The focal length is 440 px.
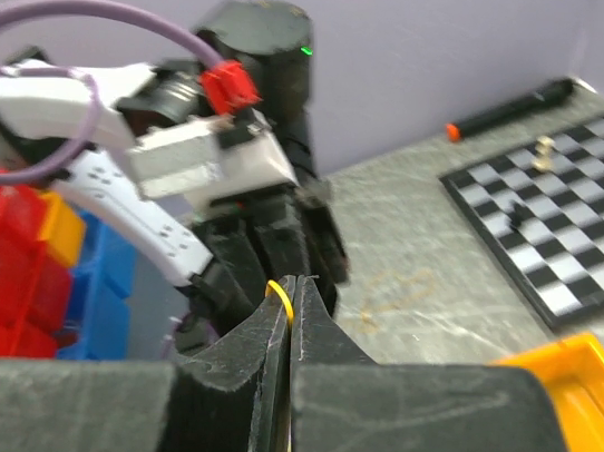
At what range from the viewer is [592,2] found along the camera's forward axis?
0.769 meters

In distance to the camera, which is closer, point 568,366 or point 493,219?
point 568,366

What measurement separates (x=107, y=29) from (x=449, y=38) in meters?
0.557

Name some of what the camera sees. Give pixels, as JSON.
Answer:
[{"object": "yellow strand", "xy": [279, 292]}]

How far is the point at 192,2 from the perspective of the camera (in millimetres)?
642

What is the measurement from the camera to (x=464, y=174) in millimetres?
741

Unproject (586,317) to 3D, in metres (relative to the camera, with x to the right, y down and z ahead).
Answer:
(0.363, 0.117, 0.543)

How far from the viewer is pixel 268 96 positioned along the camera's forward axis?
25.8 centimetres

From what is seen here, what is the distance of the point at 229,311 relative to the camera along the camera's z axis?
61.2 cm

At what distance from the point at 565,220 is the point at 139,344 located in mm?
681

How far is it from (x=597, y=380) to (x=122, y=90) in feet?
1.761

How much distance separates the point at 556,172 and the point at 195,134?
2.207 feet

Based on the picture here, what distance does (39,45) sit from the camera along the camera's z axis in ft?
2.102

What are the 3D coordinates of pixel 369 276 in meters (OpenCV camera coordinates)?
(0.105, 0.079, 0.680)

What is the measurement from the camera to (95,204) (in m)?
0.514

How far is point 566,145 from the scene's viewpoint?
2.357 ft

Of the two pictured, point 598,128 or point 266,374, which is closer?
point 266,374

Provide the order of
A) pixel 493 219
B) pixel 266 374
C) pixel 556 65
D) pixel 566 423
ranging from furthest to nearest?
pixel 556 65 > pixel 493 219 > pixel 566 423 > pixel 266 374
